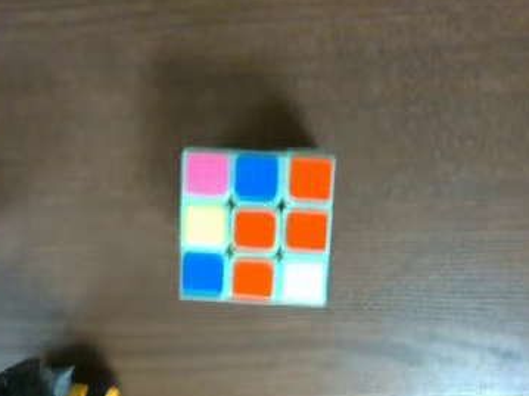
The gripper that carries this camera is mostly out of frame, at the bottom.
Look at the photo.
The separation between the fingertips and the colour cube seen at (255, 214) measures 0.09 meters.
